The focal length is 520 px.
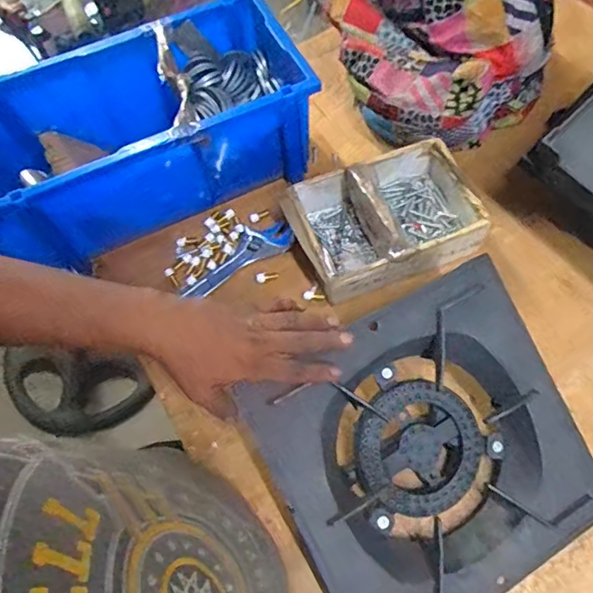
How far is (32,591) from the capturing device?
224 mm

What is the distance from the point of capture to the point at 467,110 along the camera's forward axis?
2.101ft

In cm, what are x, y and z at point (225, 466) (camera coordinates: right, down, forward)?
(-8.0, 19.3, 60.1)

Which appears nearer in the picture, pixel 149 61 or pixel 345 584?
pixel 345 584

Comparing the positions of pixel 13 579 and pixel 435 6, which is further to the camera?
pixel 435 6

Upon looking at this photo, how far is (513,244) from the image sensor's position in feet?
2.255

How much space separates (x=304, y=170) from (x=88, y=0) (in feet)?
4.654

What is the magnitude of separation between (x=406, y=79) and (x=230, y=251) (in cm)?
33.7

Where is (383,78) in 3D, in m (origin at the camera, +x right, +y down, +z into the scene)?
(0.120, -0.299, 0.691)

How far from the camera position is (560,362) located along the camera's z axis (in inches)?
23.98

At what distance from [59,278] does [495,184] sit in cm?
57.5

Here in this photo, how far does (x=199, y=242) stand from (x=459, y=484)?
438 millimetres

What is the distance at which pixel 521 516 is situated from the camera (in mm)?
518

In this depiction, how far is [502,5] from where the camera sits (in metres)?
0.577

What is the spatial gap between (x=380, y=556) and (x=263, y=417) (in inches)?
6.60

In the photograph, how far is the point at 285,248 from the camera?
702 millimetres

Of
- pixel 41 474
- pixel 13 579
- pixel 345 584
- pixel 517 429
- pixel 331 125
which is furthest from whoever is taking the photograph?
pixel 331 125

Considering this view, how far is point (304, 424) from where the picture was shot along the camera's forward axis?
0.478 m

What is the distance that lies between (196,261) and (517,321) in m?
0.409

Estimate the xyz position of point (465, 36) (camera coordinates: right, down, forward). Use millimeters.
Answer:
(209, -321, 613)

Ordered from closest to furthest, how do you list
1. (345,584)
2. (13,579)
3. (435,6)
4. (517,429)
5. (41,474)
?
(13,579) → (41,474) → (345,584) → (517,429) → (435,6)

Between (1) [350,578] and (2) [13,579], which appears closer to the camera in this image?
(2) [13,579]

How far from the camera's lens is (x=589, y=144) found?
1.731 feet
